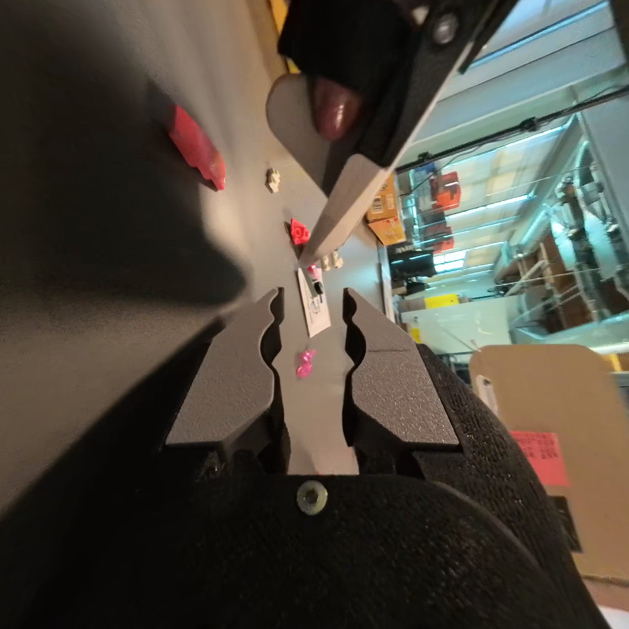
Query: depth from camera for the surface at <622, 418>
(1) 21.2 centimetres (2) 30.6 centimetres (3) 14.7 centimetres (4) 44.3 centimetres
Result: 4
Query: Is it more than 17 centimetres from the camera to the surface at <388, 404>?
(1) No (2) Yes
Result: 1
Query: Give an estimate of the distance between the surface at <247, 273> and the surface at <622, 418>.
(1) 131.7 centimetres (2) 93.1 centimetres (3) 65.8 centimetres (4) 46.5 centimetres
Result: 3
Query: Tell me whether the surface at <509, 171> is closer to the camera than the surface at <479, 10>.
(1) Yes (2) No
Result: 2
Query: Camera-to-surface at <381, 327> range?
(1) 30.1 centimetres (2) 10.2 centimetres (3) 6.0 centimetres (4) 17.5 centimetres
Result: 2
